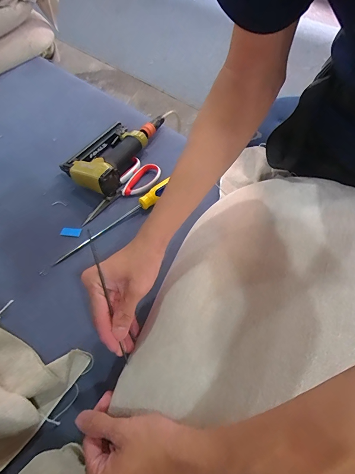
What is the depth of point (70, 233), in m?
0.50
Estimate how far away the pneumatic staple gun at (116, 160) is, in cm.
59.7
